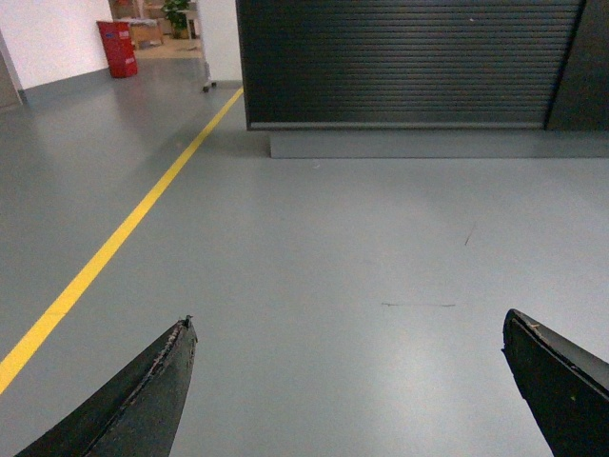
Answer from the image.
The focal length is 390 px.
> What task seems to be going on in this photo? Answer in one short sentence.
No clear task is going on; the gripper is open with nothing between its fingers.
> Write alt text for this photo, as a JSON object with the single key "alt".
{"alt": "Two dark gripper fingertips over a smooth grey surface, with a dark ribbed shutter in the background."}
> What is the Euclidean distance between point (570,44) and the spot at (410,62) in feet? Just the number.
2.1
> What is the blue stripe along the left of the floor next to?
The stripe is yellow, not blue; it runs beside open grey floor.
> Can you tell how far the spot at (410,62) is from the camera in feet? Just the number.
5.2
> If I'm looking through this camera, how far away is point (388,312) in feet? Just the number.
3.1
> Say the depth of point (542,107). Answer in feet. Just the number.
5.5
